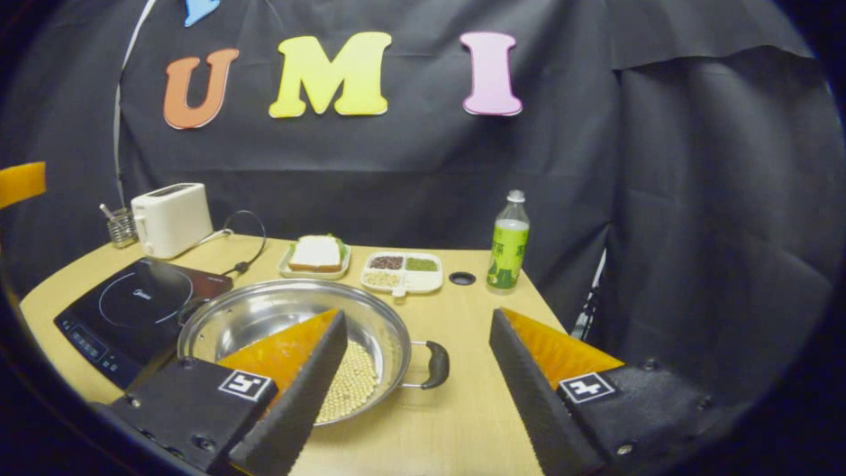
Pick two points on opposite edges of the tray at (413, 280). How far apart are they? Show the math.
Actual size ≈ 16.0 cm
Opposite edges: (361, 273), (441, 273)
Size in the image = 441 − 361 = 80 px
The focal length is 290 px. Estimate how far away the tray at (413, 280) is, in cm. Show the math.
Depth = focal length × actual size / size in the image = 290 × 16.0 / 80 = 58.0 cm
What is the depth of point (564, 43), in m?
0.692
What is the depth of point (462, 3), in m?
0.682
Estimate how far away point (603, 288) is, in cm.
76.1
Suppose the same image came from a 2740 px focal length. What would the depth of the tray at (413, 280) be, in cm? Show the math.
Depth = focal length × actual size / size in the image = 2740 × 16.0 / 80 = 548.0 cm
